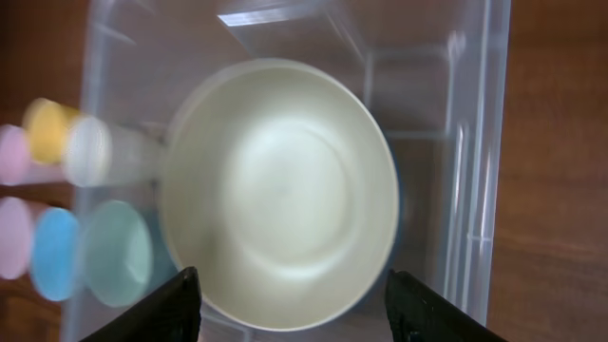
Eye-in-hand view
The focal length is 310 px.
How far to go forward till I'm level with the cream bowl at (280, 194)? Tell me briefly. 7.1 inches along the approach axis.
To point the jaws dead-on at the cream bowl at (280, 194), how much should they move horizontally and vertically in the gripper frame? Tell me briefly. It's 0.8 inches left and 2.7 inches down.
